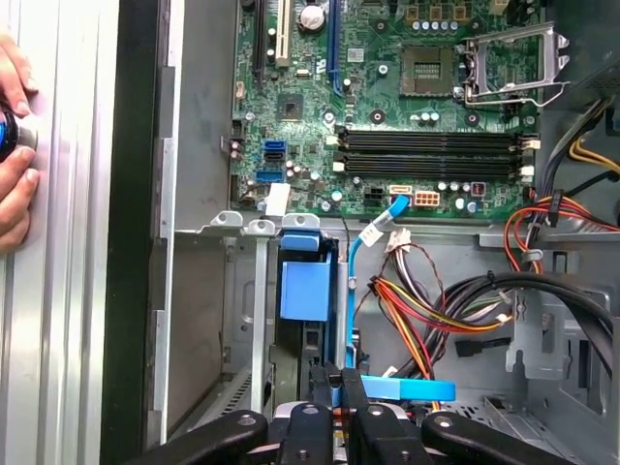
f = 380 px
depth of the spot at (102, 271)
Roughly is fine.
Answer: Maybe 35 centimeters.
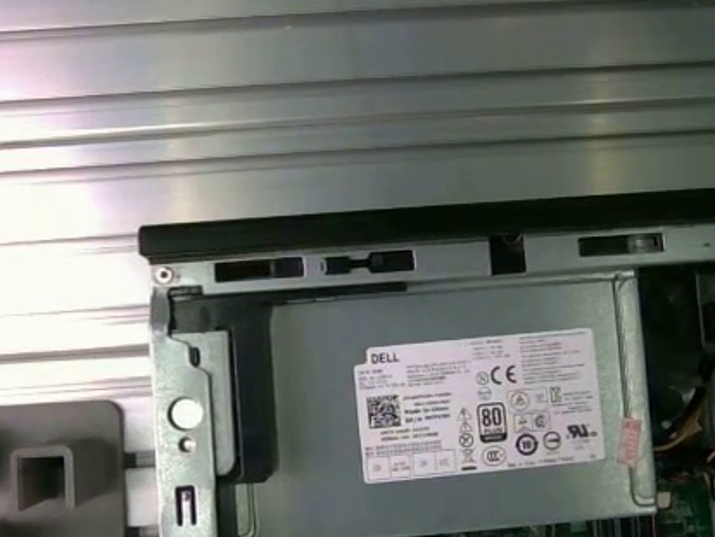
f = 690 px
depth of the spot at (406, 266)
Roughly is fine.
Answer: Maybe 21 centimeters.
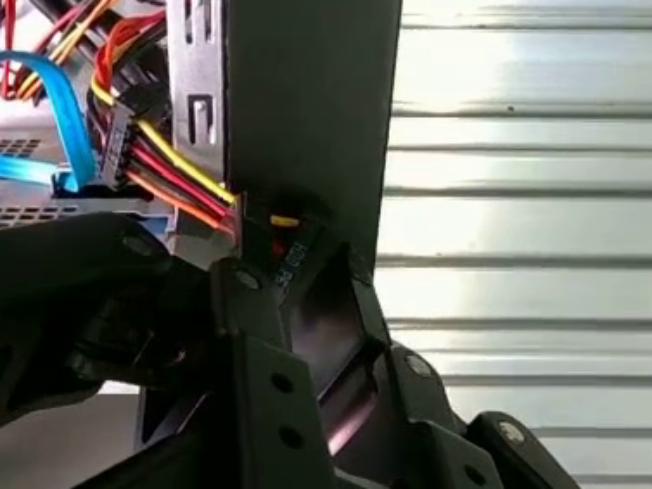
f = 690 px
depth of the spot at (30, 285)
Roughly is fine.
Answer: Maybe 9 centimeters.
